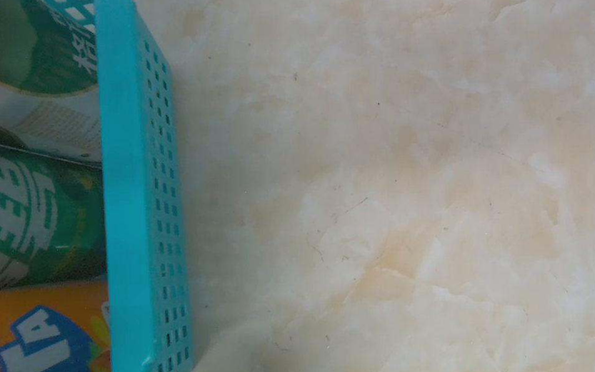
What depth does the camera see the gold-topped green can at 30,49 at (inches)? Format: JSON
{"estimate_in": 7.9}
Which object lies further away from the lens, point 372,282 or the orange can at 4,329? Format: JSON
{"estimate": "point 372,282"}
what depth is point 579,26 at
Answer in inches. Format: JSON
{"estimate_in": 9.1}
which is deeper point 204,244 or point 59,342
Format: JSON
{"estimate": "point 204,244"}
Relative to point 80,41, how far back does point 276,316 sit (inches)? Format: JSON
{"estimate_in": 1.8}
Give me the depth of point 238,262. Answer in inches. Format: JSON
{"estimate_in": 10.9}
